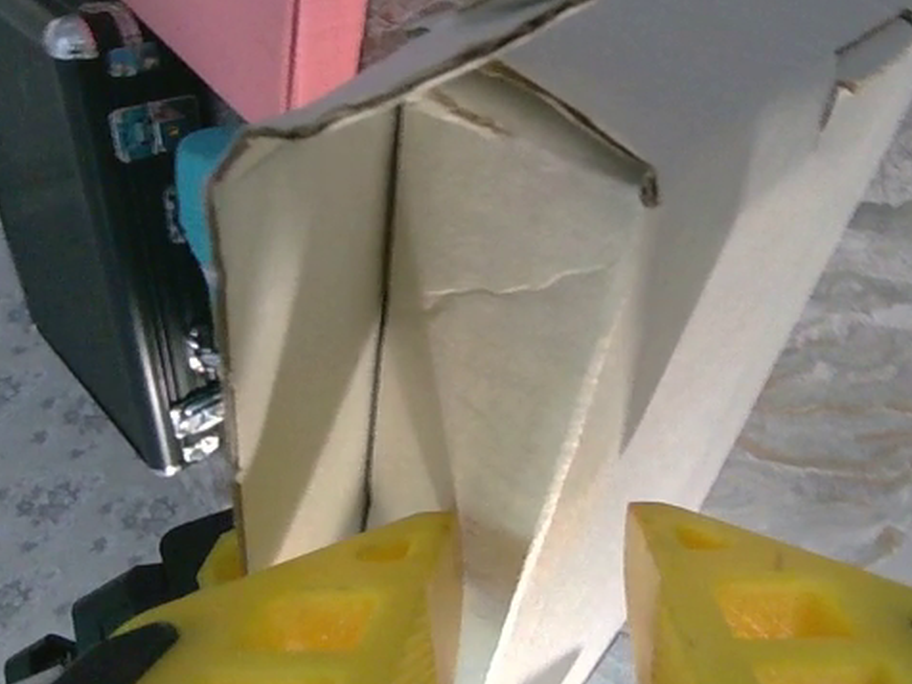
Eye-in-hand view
the box at <524, 261> distance from fingertips: 4.4cm.
measured fingertip distance to the black case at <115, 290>: 37.5cm.
